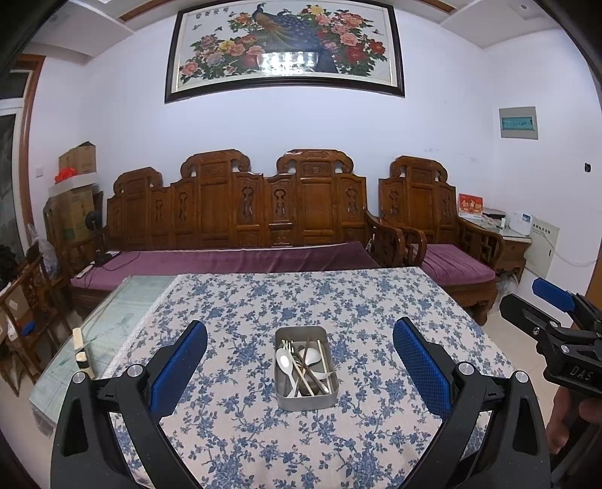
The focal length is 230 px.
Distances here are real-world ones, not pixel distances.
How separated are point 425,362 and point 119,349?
729 millimetres

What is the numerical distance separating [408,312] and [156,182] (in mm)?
1796

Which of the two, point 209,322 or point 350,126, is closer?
point 209,322

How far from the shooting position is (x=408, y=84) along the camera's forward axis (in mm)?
1270

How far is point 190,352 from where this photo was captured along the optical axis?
91 millimetres

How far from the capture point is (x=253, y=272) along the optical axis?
1.17 meters

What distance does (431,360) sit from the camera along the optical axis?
0.07 metres

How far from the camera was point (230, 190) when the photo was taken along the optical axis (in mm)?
1480

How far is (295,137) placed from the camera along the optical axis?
4.683 feet

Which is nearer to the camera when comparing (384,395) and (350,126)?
(384,395)

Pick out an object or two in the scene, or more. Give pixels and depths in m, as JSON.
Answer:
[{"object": "blue floral cloth", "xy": [263, 301], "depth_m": 0.748}, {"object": "rectangular metal tin", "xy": [306, 401], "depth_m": 0.367}, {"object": "carved wooden sofa", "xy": [241, 211], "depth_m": 1.504}, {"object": "table", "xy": [113, 324], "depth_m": 0.568}]

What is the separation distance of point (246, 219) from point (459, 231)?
5.273 ft

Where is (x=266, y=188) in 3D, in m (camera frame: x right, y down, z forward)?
(-0.232, -0.452, 1.494)

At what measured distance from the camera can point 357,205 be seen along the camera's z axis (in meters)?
1.53

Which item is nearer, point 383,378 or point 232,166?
point 383,378

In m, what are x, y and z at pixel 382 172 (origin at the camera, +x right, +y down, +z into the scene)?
(0.592, -0.607, 1.524)

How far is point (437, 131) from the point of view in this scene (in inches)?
55.06

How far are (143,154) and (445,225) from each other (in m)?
2.44
